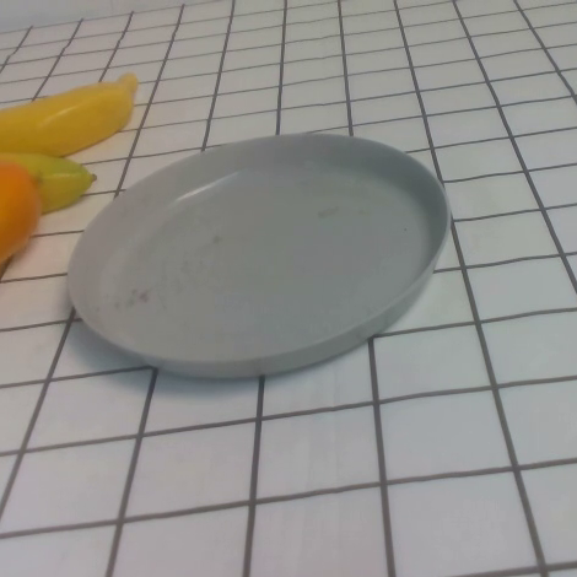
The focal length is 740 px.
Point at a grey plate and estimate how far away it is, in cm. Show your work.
Position in the image: (258, 252)
Edge pixels: (72, 299), (449, 215)
Size in the image = sqrt((449 - 72)**2 + (299 - 215)**2) = 386 px
True size ~ 18.7 cm
Distance = focal length * true size / size in the image = 740 * 18.7 / 386 = 35.8 cm
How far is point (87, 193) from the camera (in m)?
0.46
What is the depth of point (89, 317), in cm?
34.8
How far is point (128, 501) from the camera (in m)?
0.28
